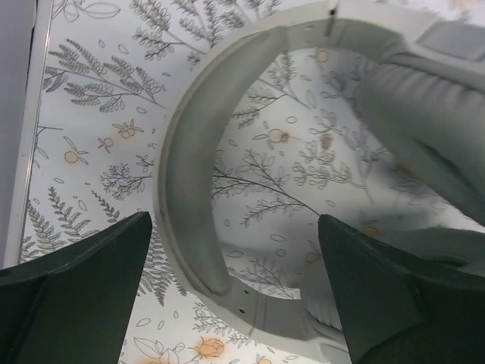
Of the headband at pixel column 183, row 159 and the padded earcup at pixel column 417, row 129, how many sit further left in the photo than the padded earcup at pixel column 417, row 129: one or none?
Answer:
One.
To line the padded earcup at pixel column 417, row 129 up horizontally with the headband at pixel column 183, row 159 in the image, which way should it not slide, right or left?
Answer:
Right.
